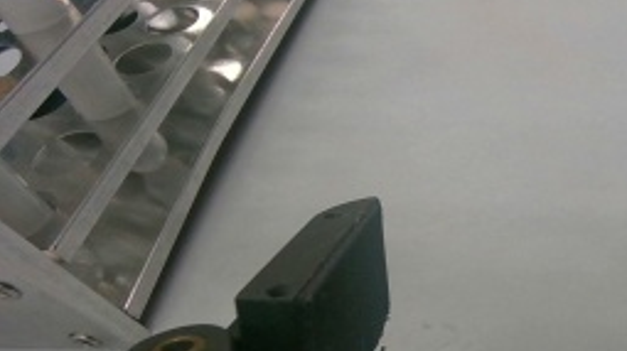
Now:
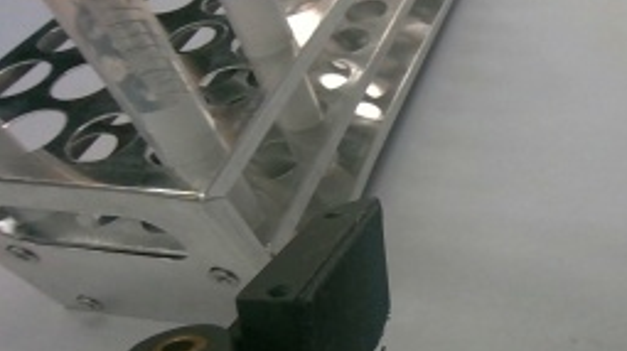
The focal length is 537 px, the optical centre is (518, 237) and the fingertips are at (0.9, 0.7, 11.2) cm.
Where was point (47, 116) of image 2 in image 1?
out of view
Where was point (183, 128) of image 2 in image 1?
out of view
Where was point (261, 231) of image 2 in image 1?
[41, 235]
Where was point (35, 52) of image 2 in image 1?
out of view
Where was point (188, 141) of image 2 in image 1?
out of view
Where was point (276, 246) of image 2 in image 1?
[65, 250]
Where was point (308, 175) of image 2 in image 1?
[110, 167]
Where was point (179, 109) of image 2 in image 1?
out of view
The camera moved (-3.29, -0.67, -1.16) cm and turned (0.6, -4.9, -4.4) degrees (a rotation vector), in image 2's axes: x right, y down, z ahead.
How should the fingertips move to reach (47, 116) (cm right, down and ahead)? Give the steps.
Match in image 1: out of view, so can't triangulate
Estimated depth: about 14.8 cm
Right of the camera = (x - centre x) * depth / focal length = (47 - 518) * 14.8 / 537 = -13.0 cm
Down from the camera = (y - centre y) * depth / focal length = (116 - 237) * 14.8 / 537 = -3.3 cm
From the fingertips = (right, down, depth) - fingertips = (-13.0, -3.3, 14.8) - (0.9, 0.7, 11.2) = (-13.9, -4.0, 3.6) cm
Is that point where the fingertips would close? no
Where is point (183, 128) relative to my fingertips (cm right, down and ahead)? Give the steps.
Match in image 1: out of view, so can't triangulate
Estimated depth: about 13.1 cm
Right of the camera = (x - centre x) * depth / focal length = (183 - 518) * 13.1 / 537 = -8.2 cm
Down from the camera = (y - centre y) * depth / focal length = (128 - 237) * 13.1 / 537 = -2.7 cm
From the fingertips = (right, down, depth) - fingertips = (-8.2, -2.7, 13.1) - (0.9, 0.7, 11.2) = (-9.1, -3.4, 1.9) cm
Is that point where the fingertips would close? no
